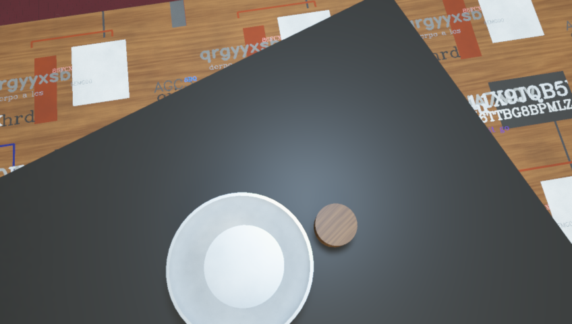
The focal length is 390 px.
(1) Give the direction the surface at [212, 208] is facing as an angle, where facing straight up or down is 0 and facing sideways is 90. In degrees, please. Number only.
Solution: 66
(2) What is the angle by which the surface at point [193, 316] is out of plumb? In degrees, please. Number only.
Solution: 24
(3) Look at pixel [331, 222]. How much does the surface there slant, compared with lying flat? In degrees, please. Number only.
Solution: 0
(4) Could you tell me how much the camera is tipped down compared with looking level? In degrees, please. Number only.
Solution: 75
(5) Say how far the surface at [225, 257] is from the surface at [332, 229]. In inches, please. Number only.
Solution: 4
